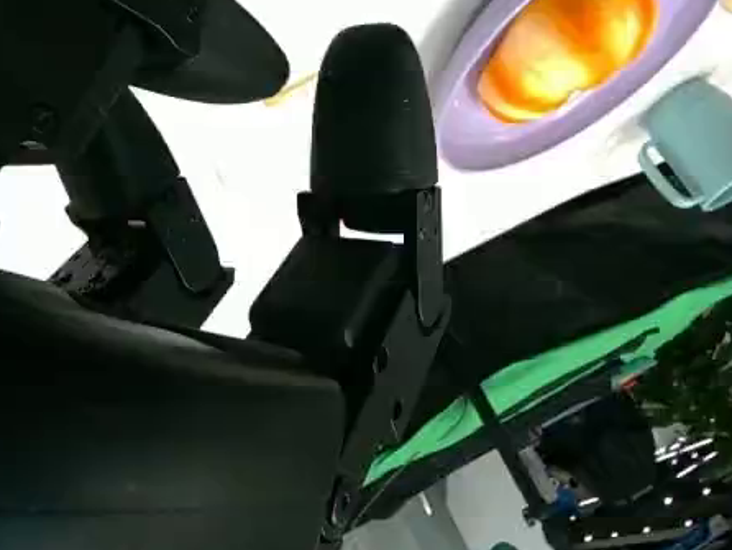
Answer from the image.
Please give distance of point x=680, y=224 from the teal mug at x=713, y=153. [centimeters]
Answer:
54.5 cm
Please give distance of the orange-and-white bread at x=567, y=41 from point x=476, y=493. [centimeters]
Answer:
169.9 cm
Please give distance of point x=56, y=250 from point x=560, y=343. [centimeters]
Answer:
78.9 cm
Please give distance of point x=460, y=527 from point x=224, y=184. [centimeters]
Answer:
168.0 cm
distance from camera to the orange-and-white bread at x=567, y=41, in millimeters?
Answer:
311 mm
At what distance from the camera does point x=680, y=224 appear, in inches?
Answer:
40.4 in
